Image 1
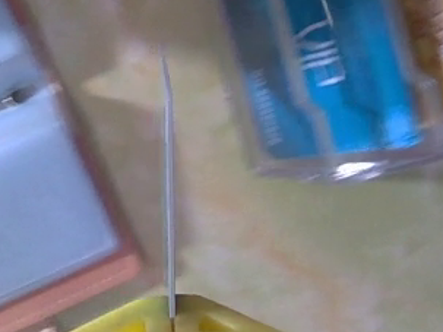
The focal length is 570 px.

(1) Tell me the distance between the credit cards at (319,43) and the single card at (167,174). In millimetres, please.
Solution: 75
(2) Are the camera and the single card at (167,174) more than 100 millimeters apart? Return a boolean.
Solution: True
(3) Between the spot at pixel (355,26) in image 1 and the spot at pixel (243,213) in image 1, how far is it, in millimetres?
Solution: 85
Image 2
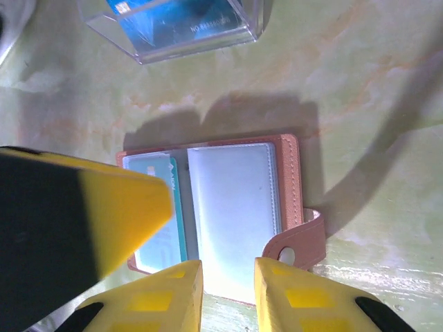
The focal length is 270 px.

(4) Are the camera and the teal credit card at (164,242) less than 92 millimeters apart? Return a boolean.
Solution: False
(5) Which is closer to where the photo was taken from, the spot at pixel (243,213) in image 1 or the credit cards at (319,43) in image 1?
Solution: credit cards at (319,43) in image 1
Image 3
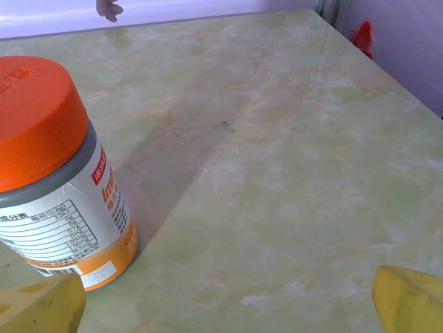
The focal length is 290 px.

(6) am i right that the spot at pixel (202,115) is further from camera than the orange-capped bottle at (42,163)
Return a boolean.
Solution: True
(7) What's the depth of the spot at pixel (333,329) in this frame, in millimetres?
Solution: 144
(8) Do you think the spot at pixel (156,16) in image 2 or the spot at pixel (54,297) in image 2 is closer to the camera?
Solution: spot at pixel (54,297) in image 2
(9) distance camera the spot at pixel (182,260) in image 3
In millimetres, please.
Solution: 168
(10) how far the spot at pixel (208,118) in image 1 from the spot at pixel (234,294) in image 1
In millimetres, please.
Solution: 71
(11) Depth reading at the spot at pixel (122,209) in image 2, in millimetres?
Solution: 91
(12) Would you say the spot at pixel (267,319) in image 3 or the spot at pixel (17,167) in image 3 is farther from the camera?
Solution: spot at pixel (267,319) in image 3
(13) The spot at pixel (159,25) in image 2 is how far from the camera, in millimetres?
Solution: 168
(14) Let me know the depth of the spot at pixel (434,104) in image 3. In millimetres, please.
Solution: 313
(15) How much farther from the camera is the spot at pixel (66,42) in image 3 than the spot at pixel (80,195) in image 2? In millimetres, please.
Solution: 264
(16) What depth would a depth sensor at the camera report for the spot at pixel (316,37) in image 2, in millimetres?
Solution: 133
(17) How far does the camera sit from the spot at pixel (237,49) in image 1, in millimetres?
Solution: 211
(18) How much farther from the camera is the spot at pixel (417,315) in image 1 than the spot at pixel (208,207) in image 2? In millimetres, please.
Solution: 75
